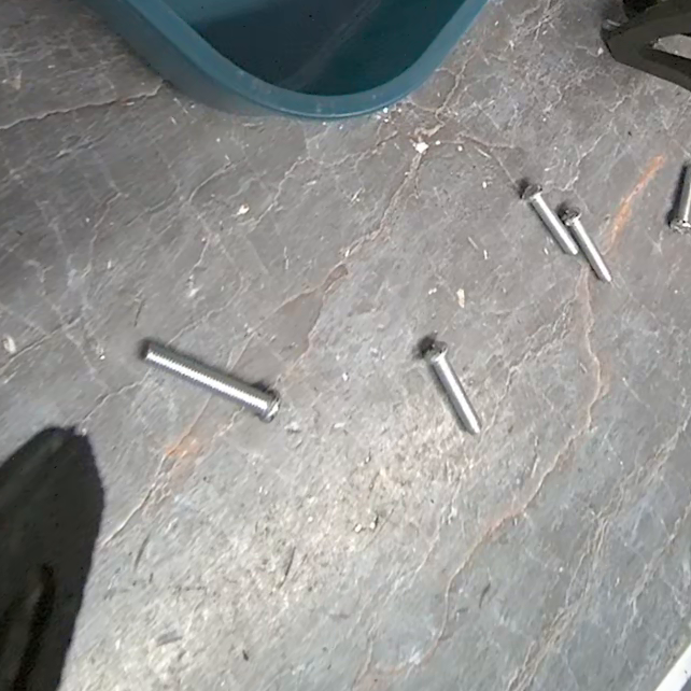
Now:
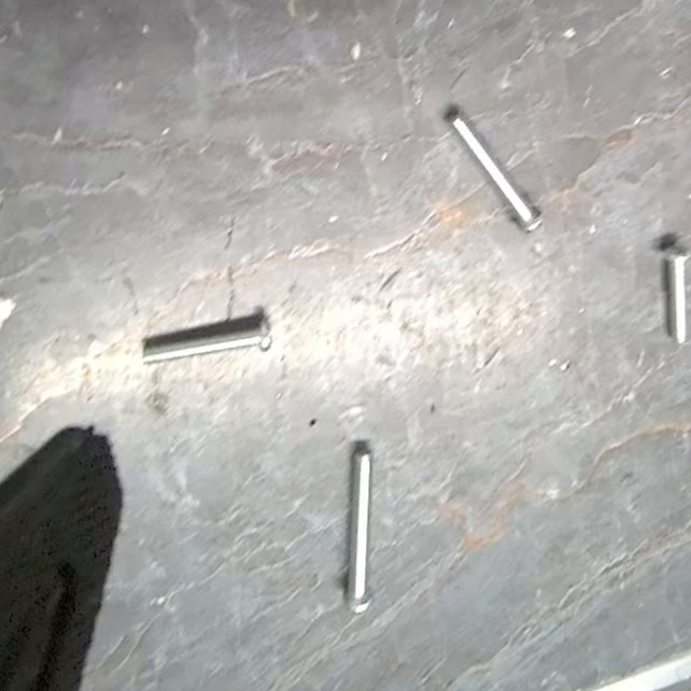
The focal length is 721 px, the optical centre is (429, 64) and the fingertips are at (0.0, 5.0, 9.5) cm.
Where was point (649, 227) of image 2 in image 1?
[402, 342]
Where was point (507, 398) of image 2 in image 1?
[324, 594]
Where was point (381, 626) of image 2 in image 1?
out of view
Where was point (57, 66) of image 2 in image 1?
out of view
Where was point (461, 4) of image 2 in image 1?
[114, 241]
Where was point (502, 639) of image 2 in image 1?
out of view
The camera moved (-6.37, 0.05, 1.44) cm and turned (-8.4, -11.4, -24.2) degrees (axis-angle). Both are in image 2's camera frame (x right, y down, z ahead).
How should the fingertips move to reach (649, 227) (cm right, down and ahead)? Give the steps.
Same point in image 1: (402, 342)
Lens distortion: small
Corrected for the turn = (402, 342) rotated by (8.4, 11.4, 24.2) degrees = (455, 224)
Shift in x = 455 - 649 = -194 px
Pixels from centre = 455 - 429 = 26 px
Depth = (focal length * move right - pixels from centre * move ahead) / shift = (721 * (-6.37) - 26 * 1.44) / (-194) = (-4592.77 - 37.44) / (-194) = -4630.21 / (-194) = 23.9 cm
Right of the camera: about 7.3 cm
Down from the camera: about 5.1 cm
From the fingertips = (right, down, depth) - fingertips = (7.3, 5.1, 23.9) - (0.0, 5.0, 9.5) = (7.3, 0.1, 14.4) cm
Between the fingers? no
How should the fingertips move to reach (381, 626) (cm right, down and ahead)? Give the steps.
Same point in image 1: out of view, so can't triangulate
Estimated depth: about 21.9 cm
Right of the camera: about -1.5 cm
Down from the camera: about 16.0 cm
From the fingertips = (right, down, depth) - fingertips = (-1.5, 16.0, 21.9) - (0.0, 5.0, 9.5) = (-1.5, 11.0, 12.4) cm
Between the fingers? no
